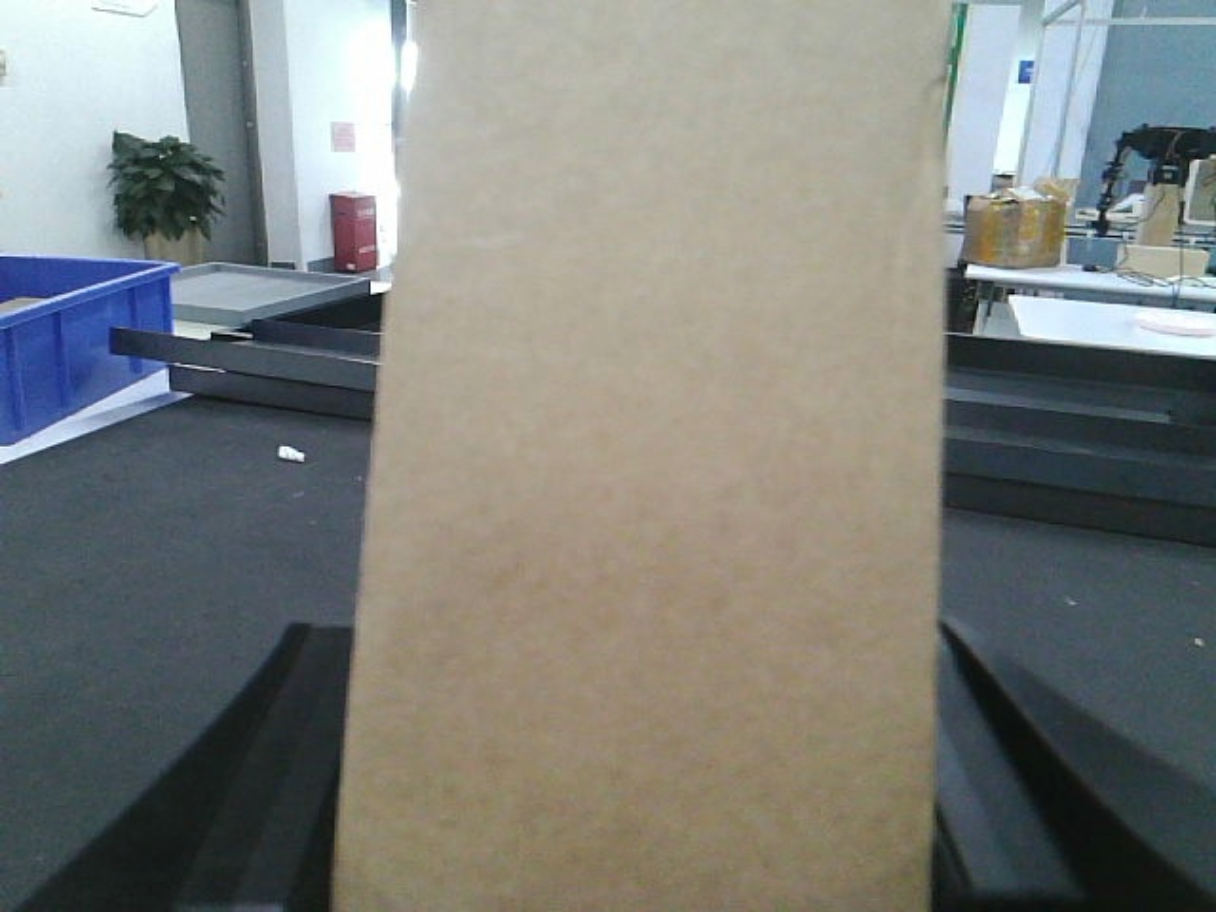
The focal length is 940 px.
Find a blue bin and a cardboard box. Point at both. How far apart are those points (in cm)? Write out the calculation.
Blue bin: at (76, 333), depth ≈ 112.9 cm
Cardboard box: at (656, 477), depth ≈ 8.5 cm
Offset across the image ≈ 64.5 cm
Depth offset = 112.9 − 8.5 = 104.4 cm
Straight-line distance = √(offset across the image² + depth offset²) = √(64.5² + 104.4²) = 122.7 cm
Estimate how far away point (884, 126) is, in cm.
8.6
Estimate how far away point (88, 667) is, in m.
0.675
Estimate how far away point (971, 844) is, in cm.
8.1
